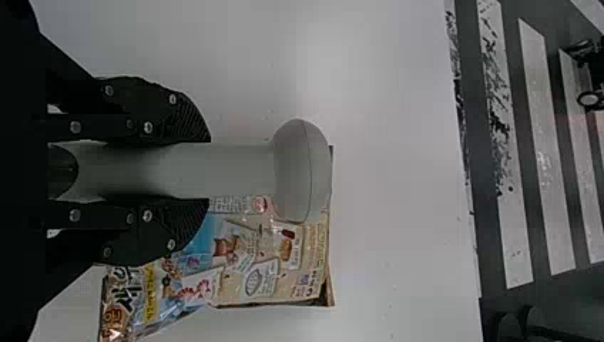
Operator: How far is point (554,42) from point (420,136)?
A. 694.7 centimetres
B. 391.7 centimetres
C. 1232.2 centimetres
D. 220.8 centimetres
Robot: B
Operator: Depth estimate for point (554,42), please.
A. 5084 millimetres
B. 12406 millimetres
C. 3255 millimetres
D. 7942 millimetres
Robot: C
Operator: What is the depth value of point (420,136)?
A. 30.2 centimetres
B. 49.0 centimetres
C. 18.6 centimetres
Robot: B
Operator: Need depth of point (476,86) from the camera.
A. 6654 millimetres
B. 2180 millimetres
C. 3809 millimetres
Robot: B
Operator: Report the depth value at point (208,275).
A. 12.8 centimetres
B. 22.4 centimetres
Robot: B
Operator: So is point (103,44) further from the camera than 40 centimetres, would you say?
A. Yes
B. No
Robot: B
